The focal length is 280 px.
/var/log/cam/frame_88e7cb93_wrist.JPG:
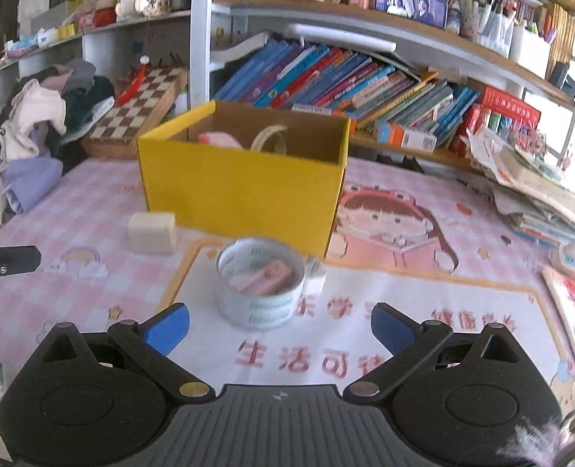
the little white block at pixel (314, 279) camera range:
28 cm.
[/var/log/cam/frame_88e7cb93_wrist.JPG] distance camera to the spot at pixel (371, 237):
38 cm.
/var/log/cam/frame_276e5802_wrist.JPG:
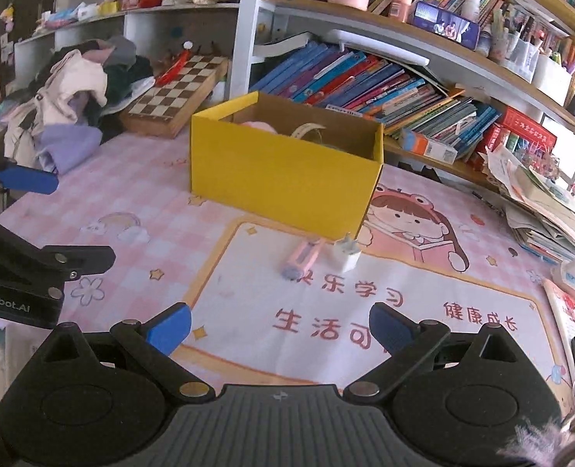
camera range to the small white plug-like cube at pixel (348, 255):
31 cm.
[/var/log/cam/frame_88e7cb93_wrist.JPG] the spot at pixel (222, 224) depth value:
34 cm.
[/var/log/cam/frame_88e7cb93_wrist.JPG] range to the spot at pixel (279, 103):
63 cm.
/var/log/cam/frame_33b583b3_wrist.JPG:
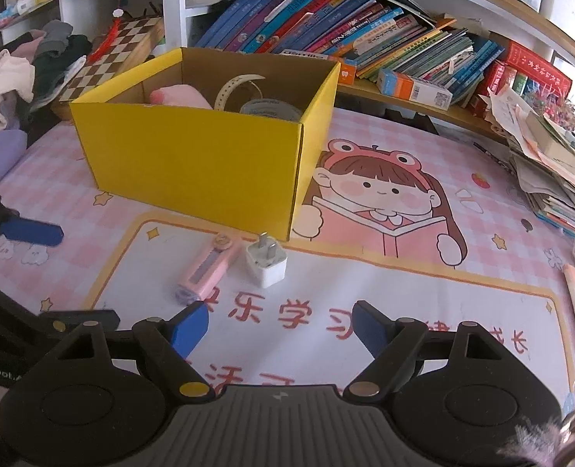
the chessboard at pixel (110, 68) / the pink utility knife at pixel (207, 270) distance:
47 cm.
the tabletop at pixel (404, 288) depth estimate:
24 cm.
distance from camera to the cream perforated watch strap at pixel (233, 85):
32 cm.
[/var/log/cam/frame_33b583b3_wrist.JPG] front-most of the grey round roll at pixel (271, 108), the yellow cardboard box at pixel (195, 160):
The yellow cardboard box.
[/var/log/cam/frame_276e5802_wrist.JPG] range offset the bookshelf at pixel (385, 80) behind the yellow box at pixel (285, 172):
26 cm.
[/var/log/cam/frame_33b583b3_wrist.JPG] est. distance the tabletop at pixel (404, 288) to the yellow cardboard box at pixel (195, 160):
21 cm.
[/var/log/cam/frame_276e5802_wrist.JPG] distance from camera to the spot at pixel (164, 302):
25 cm.
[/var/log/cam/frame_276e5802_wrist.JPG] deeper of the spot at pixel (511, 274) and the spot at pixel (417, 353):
The spot at pixel (511, 274).
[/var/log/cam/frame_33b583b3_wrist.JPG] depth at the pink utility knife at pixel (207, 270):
22 cm.
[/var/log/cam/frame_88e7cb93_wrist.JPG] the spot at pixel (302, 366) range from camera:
23 cm.
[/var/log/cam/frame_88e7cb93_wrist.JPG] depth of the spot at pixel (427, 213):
45 cm.
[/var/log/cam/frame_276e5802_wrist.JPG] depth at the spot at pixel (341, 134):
48 cm.
